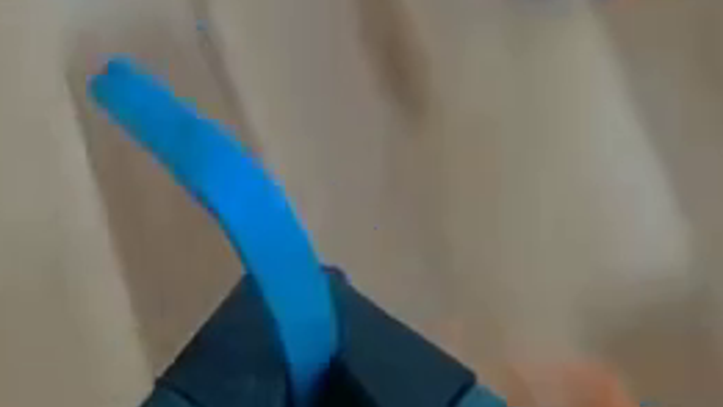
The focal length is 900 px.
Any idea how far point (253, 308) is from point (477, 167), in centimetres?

14.3

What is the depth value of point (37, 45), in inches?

8.7

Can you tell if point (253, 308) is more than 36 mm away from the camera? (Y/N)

Y

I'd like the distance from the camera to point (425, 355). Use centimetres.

8.2

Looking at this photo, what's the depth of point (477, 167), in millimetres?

225

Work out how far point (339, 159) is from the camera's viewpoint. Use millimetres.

223

